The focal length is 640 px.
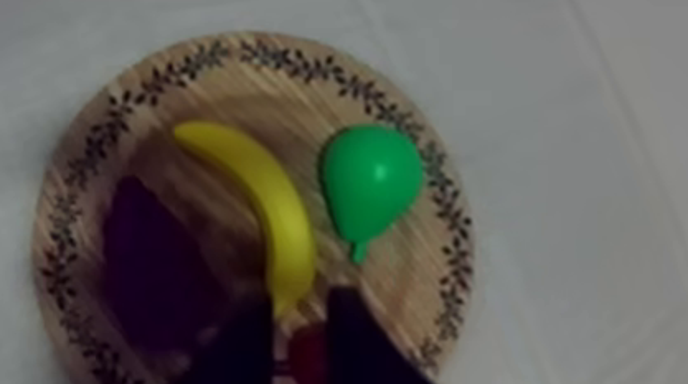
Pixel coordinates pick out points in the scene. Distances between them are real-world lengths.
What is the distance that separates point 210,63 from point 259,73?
0.118 feet

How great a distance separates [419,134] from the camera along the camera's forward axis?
469 millimetres

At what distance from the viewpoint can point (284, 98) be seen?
45.1cm

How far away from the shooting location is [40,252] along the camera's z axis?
379mm

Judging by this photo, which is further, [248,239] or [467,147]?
[467,147]

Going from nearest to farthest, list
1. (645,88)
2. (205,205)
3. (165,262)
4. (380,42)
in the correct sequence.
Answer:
(165,262) → (205,205) → (380,42) → (645,88)

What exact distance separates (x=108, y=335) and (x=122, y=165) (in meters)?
0.11

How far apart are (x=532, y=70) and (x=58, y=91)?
1.229ft

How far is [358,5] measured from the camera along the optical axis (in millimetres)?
484

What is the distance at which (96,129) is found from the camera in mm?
407

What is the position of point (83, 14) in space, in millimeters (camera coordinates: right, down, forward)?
(-186, -128, 420)

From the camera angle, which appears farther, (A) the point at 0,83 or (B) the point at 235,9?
(B) the point at 235,9

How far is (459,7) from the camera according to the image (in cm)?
51.1

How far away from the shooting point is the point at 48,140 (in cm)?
39.9

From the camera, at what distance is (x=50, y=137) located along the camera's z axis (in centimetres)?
39.9

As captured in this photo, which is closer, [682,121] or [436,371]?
[436,371]

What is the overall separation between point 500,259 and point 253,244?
0.19m

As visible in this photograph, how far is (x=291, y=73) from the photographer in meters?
0.45

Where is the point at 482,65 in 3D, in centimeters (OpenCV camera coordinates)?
(11.3, -10.3, 50.7)

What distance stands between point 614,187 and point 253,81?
320mm

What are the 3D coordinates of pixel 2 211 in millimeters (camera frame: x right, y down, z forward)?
(-225, 13, 381)

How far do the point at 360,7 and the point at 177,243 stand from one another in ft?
0.76

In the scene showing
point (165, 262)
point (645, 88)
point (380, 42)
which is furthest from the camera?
point (645, 88)
